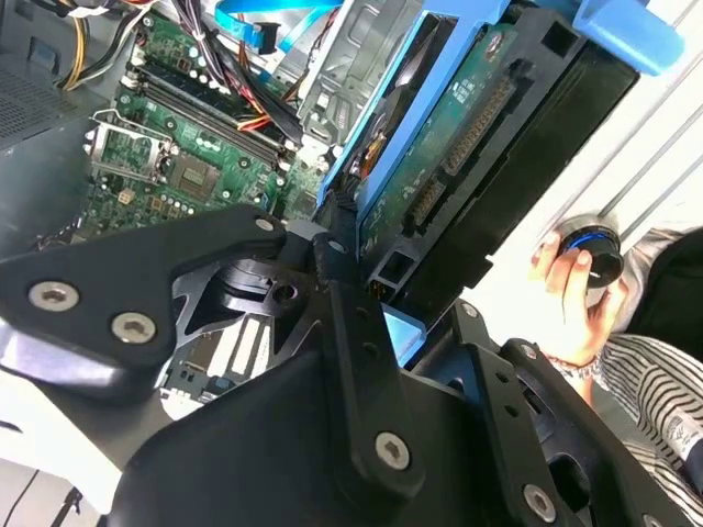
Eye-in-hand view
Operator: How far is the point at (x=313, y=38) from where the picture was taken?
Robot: From where the picture was taken, the point at (x=313, y=38) is about 37.2 cm away.
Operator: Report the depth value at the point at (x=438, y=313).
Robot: In this image, the depth of the point at (x=438, y=313) is roughly 12.6 cm.
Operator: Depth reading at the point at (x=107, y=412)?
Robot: The point at (x=107, y=412) sits 6.2 cm from the camera.
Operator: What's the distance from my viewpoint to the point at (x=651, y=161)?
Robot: The range from the camera to the point at (x=651, y=161) is 42.9 cm.
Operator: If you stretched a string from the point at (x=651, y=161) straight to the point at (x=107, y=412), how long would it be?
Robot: distance from the point at (x=651, y=161) to the point at (x=107, y=412) is roughly 51.2 cm
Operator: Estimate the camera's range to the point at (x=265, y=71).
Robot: The point at (x=265, y=71) appears at a camera distance of 33.7 cm.
